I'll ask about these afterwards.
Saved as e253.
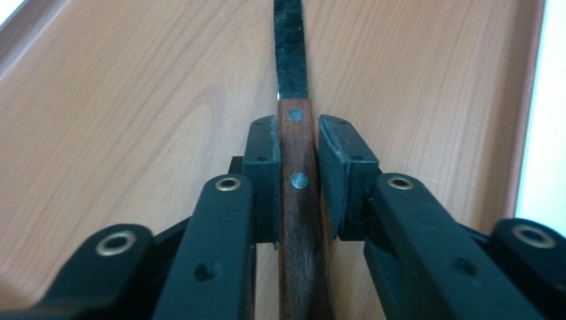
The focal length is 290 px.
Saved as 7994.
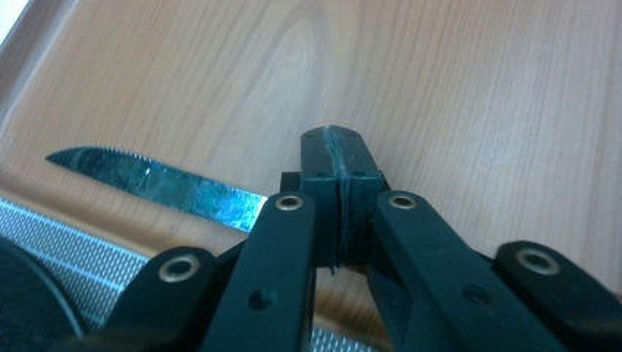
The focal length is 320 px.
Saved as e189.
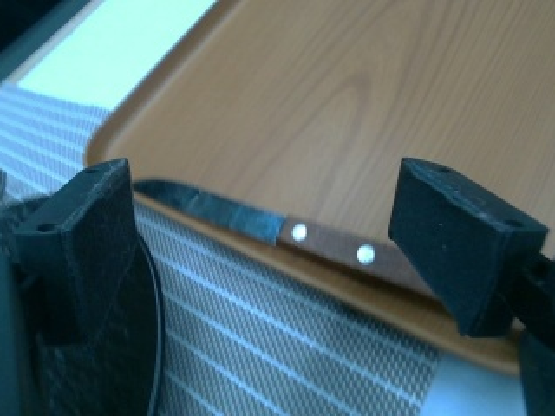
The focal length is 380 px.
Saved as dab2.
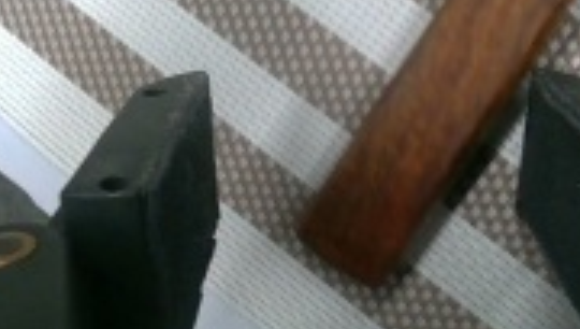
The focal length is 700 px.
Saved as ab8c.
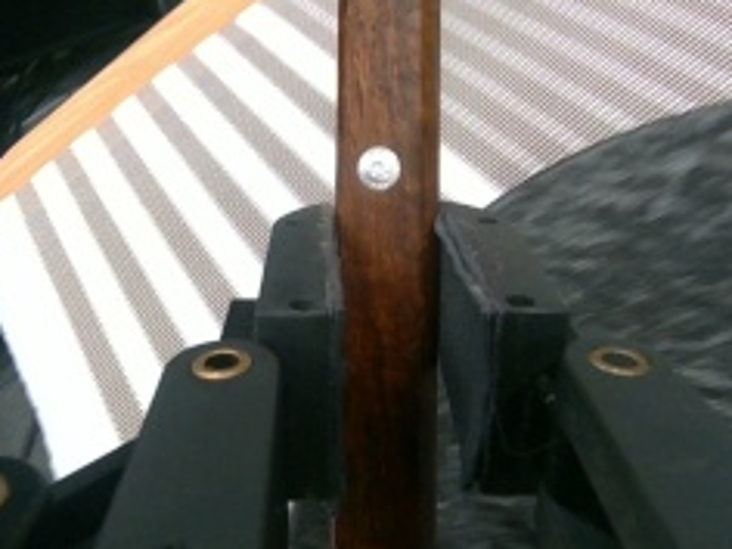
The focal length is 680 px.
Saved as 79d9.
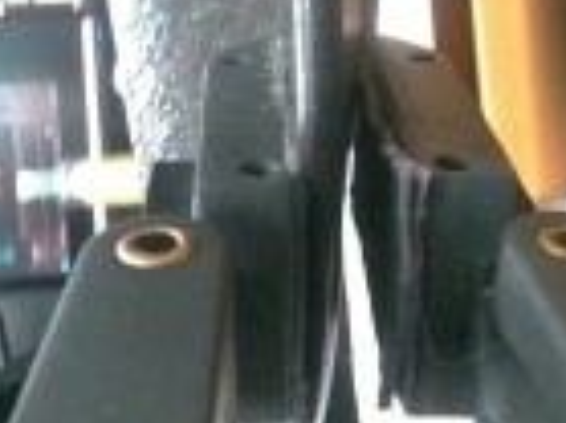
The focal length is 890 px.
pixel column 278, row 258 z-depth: 8.7 cm
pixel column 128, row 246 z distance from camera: 8.0 cm
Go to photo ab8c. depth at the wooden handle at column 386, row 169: 10.2 cm
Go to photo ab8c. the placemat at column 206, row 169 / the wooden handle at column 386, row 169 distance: 16.7 cm
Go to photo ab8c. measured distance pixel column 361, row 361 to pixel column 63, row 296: 18.5 cm
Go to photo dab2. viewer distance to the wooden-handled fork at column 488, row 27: 9.8 cm
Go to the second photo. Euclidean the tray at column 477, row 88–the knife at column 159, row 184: 12.2 cm
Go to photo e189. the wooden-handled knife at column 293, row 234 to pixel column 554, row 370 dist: 9.3 cm
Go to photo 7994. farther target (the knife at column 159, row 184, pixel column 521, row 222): The knife at column 159, row 184
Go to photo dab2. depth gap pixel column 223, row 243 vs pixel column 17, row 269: 5.0 cm
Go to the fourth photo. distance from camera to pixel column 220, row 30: 11.9 cm
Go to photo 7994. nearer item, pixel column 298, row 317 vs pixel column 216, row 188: Pixel column 298, row 317
